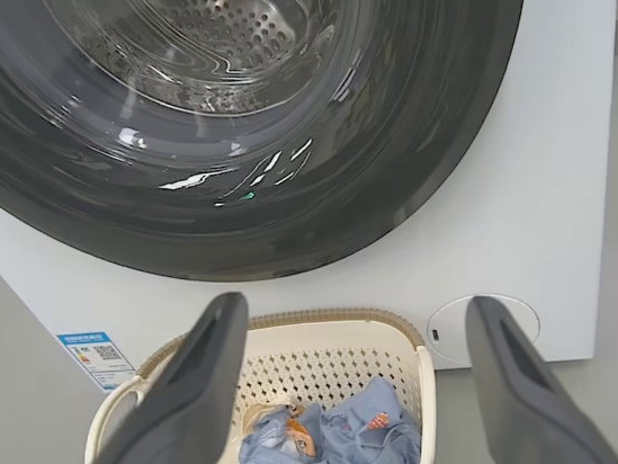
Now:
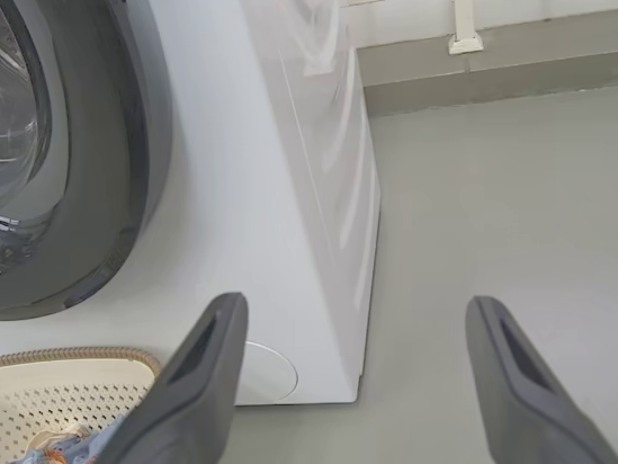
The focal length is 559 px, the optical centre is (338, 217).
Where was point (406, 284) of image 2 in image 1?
hidden
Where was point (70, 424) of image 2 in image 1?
[278, 395]
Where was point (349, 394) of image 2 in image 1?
[590, 350]
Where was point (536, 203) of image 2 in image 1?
out of view
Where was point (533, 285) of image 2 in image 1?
out of view
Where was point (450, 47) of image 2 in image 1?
hidden
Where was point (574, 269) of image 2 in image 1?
out of view
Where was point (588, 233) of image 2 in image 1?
out of view
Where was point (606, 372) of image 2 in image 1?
out of view
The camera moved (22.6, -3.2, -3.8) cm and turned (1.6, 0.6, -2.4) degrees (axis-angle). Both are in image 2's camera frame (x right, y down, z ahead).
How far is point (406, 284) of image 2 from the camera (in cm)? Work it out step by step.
Same point in image 1: hidden, so can't triangulate
Depth by eye ~ 75.2 cm
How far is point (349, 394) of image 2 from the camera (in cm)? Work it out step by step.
Same point in image 1: (590, 350)
Lens distortion: small
Without the rotation = (590, 350) rotated by (-1.6, -0.6, 2.4) degrees = (579, 376)
Disparity in x = 579 - 349 = 230 px
Pixels from centre = 579 - 338 = 241 px
Depth = (focal length * move right - pixels from centre * move ahead) / disparity = (559 * 22.6 - 241 * (-3.8)) / 230 = (12633.4 - (-915.8)) / 230 = 13549.2 / 230 = 58.9 cm
